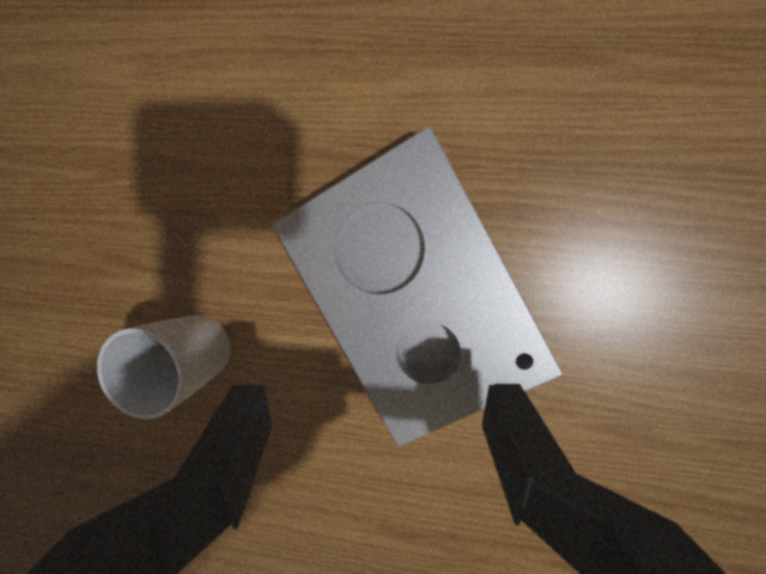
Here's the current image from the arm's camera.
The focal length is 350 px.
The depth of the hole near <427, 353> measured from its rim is 0.9 centimeters.
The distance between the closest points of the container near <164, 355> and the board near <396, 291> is 4.7 centimeters.
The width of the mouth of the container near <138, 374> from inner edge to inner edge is 3.0 centimeters.
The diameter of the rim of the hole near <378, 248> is 3.2 centimeters.
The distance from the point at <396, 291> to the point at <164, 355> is 10.6 centimeters.
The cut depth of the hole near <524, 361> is 0.8 centimeters.
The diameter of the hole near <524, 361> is 0.6 centimeters.
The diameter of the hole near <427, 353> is 2.3 centimeters.
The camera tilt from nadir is 11°.
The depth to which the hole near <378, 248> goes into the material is 0.4 centimeters.
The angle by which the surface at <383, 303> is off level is 0°.
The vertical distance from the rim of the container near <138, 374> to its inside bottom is 2.7 centimeters.
